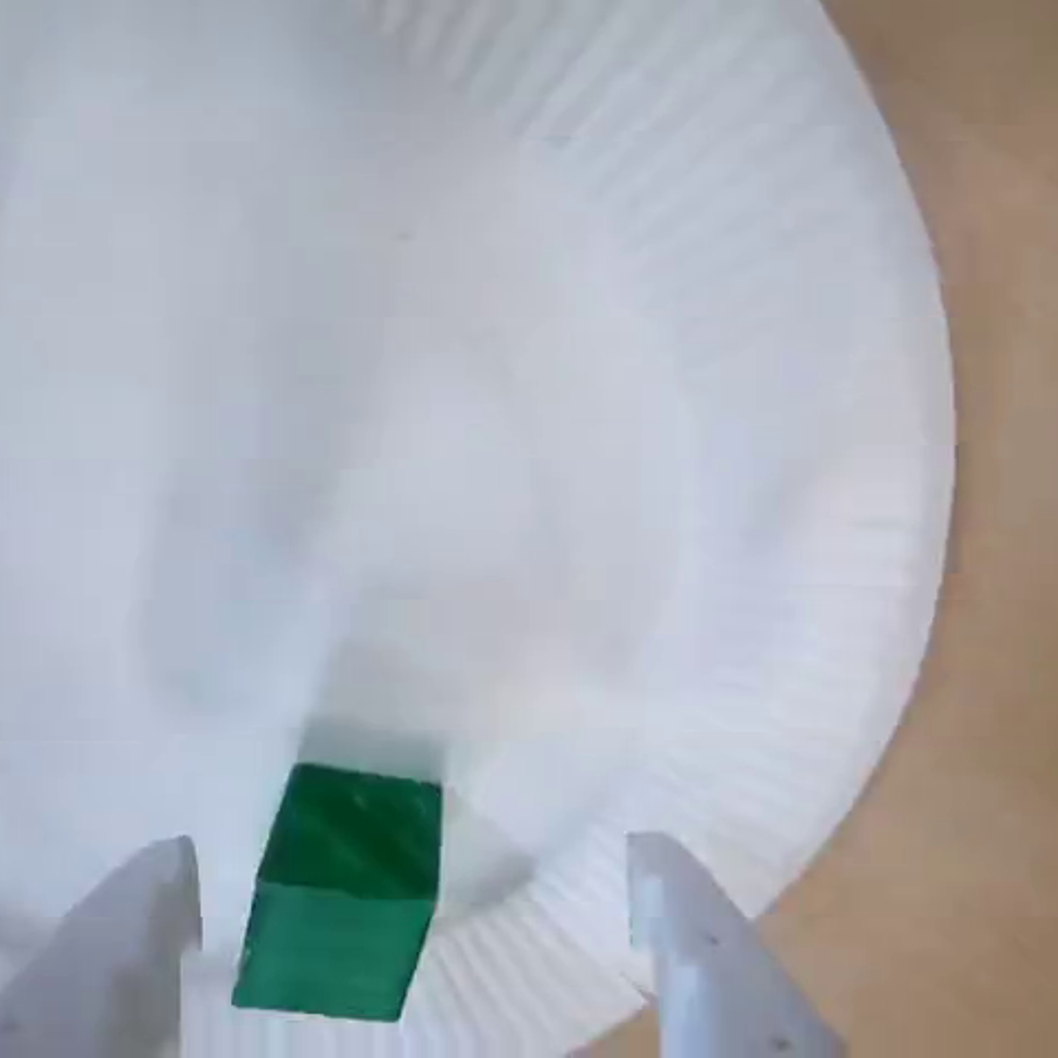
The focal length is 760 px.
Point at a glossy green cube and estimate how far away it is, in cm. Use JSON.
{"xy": [351, 869], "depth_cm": 10.5}
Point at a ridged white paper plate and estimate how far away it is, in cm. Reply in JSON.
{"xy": [620, 214], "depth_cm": 9.3}
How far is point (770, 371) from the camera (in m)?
0.099
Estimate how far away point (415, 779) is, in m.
0.118
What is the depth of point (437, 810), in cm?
11.6
